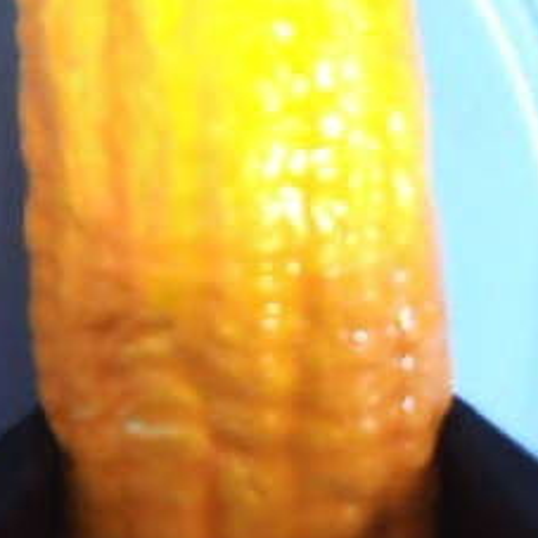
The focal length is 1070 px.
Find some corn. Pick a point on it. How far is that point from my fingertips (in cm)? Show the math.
Where the fingertips would meet: pixel (261, 428), depth ≈ 12.3 cm
Corn: pixel (238, 304), depth ≈ 10.1 cm
Ahead = object depth - fingertip depth = 10.1 - 12.3 = -2.2 cm
Right of the fingertips ≈ -0.2 cm
Down from the fingertips ≈ -1.7 cm
Straight-line distance = √(ahead² + right² + down²) = √((-2.2)² + (-0.2)² + (-1.7)²) = 2.8 cm
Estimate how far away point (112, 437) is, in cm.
10.4
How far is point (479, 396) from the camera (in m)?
0.183
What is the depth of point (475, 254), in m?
0.185
